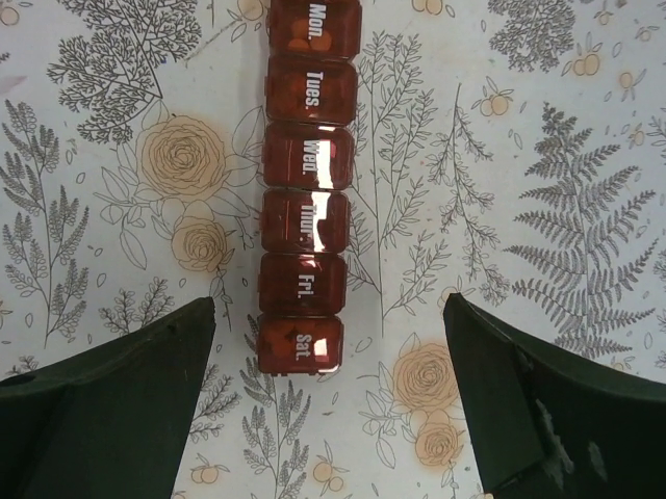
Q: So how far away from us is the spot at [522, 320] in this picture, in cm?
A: about 23.3 centimetres
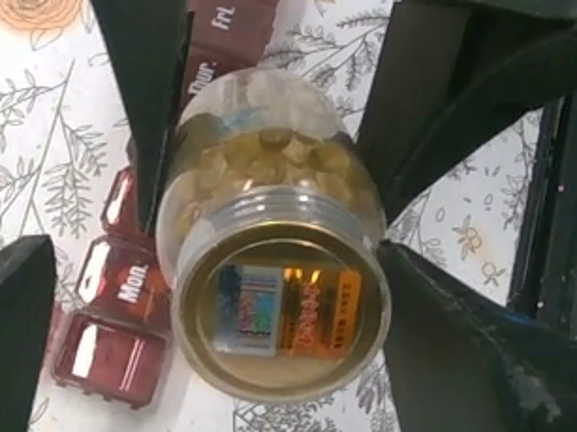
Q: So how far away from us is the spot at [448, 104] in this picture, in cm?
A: about 15.0 centimetres
